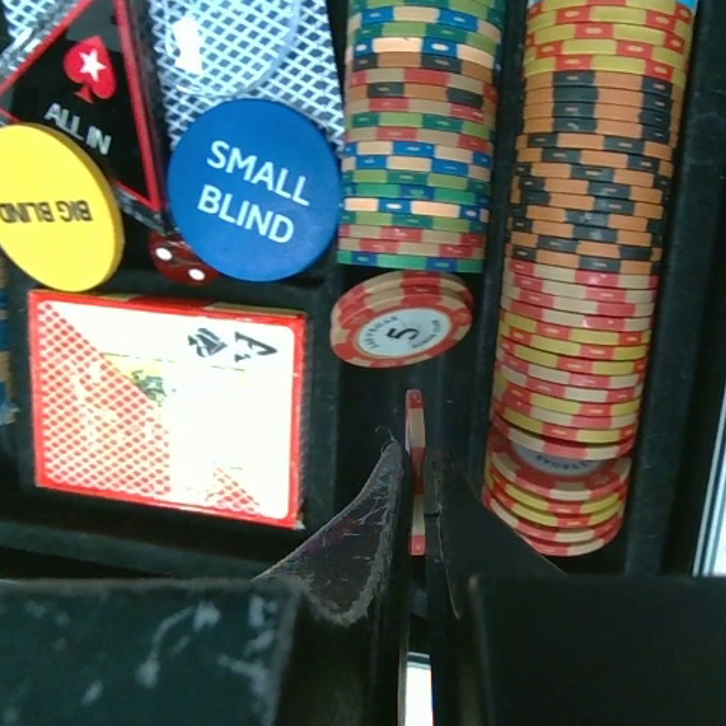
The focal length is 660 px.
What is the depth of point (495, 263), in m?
0.176
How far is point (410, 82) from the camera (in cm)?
15.2
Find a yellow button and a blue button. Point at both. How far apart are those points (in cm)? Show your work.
Yellow button: pixel (52, 215), depth ≈ 18.4 cm
Blue button: pixel (256, 197), depth ≈ 17.7 cm
Gap across the image ≈ 6.0 cm
Depth gap = 18.4 − 17.7 = 0.7 cm
Distance = √(gap across the image² + depth gap²) = √(6.0² + 0.7²) = 6.0 cm
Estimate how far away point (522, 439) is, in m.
0.167
